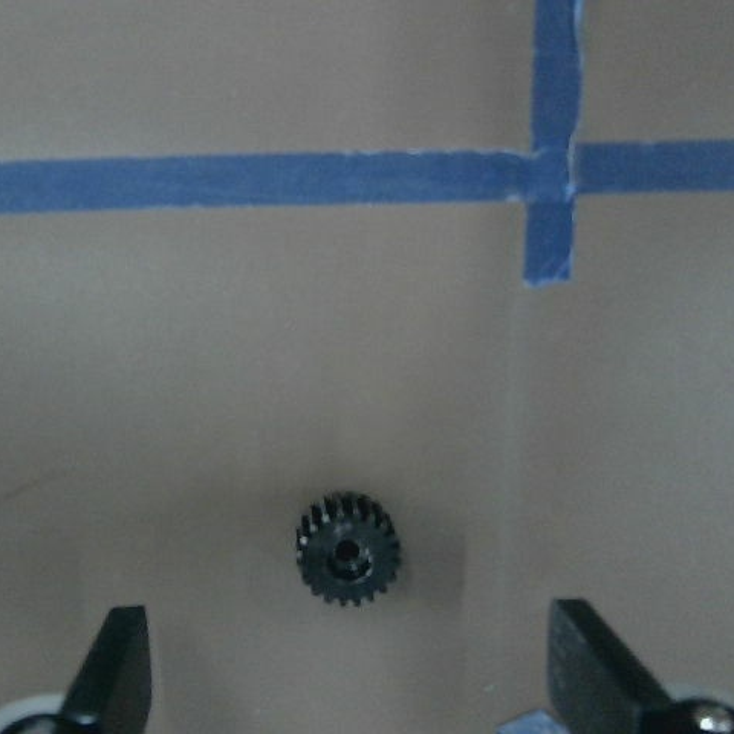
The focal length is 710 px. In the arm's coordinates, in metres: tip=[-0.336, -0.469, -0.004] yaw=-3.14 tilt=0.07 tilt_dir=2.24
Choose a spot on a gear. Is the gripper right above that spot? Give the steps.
Gear: pixel (347, 543)
Where the gripper would land: (343, 621)
Error right in the image ~ 0.000 m
Error up in the image ~ 0.022 m
Image right, in the arm's axes = (cos(yaw), sin(yaw)) = (cos(-3.14), sin(-3.14)) = (-1.000, -0.002)
Image up, in the arm's axes = (-sin(yaw), cos(yaw)) = (0.002, -1.000)
Move = error right * image right + error up * image up = 0.000 * (-1.000, -0.002) + 0.022 * (0.002, -1.000) = (0.000, -0.022) m
New position = tip + move = (-0.336, -0.469) + (0.000, -0.022) = (-0.336, -0.491) m
Length of the move = sqrt(0.000**2 + (-0.022)**2) = 0.022 m
Lined up (within 0.02 m)? 0.022 >= 0.02, so no
